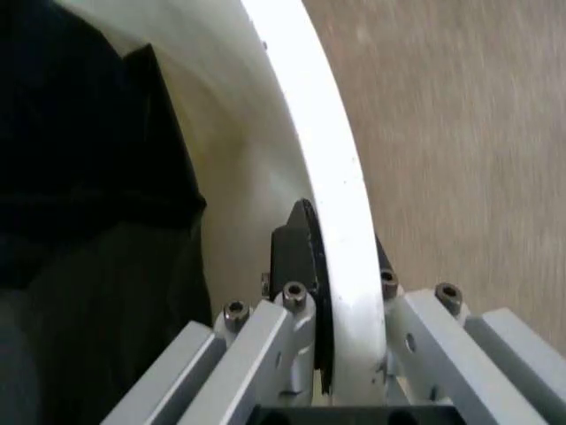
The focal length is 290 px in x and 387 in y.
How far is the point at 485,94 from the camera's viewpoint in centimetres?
34.8

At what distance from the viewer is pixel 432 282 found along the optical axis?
0.352 m

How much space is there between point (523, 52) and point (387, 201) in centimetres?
20.6

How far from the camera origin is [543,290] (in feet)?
1.073

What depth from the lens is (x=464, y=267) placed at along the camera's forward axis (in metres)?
0.345

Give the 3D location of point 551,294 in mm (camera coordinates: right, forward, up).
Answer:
(313, 325, -68)

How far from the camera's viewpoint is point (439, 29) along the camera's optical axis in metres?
0.361

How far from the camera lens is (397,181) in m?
0.366

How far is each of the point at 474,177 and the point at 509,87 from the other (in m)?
0.091

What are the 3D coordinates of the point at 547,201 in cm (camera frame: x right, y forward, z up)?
(31.4, 33.0, 1.2)

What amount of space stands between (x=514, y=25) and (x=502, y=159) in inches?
4.86

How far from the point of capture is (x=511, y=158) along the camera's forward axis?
33.9 centimetres

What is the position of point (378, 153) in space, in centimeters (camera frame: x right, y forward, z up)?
(12.9, 37.4, 6.0)

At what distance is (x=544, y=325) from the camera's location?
0.326 metres

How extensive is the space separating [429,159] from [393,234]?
8.3 cm

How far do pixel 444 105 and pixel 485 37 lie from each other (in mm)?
77

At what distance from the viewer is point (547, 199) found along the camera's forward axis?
1.083 feet

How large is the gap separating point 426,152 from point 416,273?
11.4 cm
